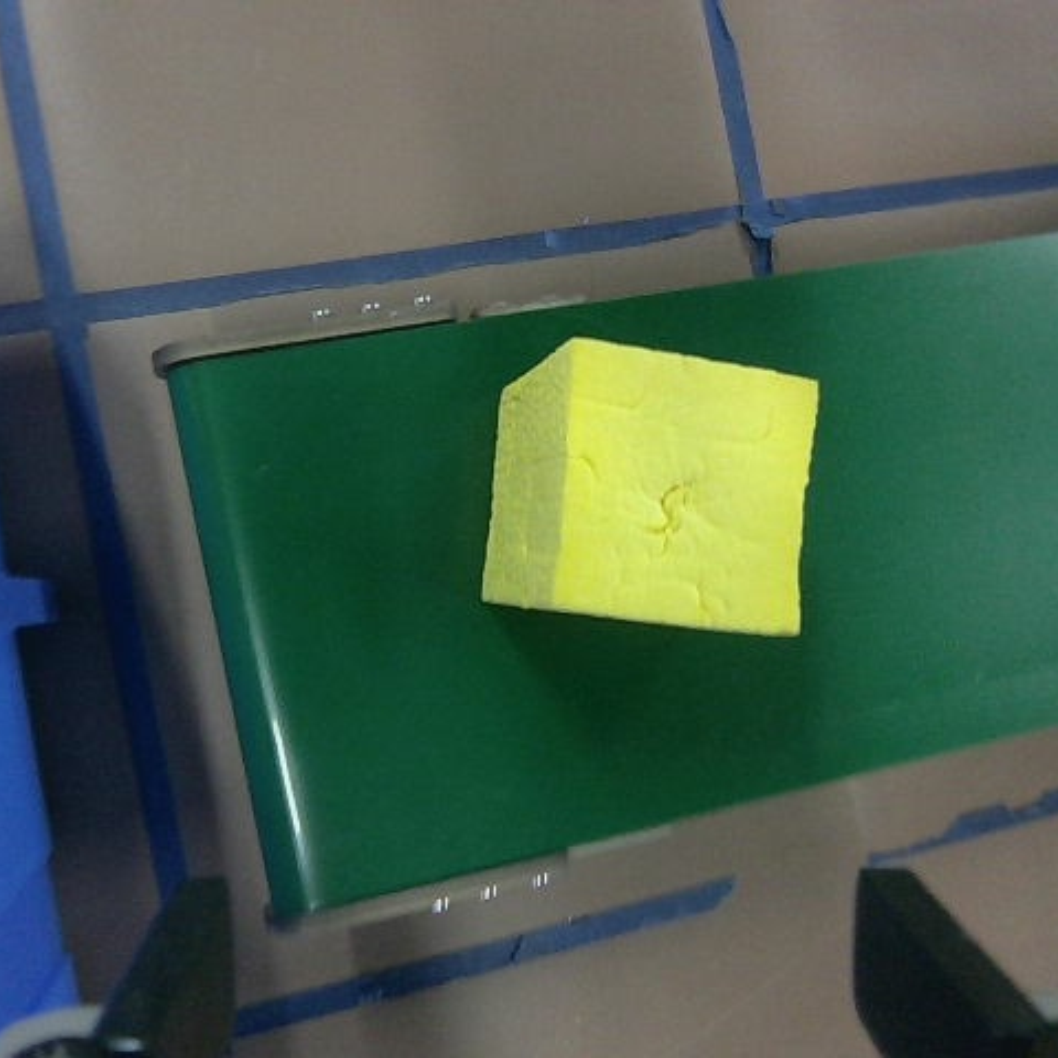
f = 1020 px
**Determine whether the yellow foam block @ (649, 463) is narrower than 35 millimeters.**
Nope

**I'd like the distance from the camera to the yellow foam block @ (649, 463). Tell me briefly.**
Around 224 millimeters.

